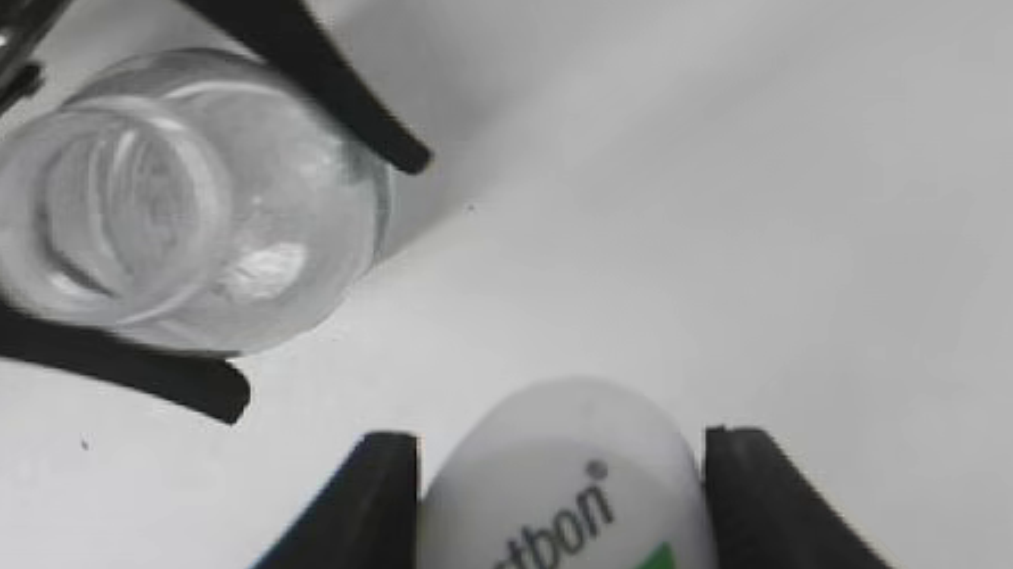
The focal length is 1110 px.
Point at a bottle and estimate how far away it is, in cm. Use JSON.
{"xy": [185, 221], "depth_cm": 15.2}
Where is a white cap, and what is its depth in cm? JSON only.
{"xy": [567, 554], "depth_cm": 10.6}
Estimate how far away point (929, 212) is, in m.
0.336
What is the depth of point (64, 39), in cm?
31.2
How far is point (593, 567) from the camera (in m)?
0.106
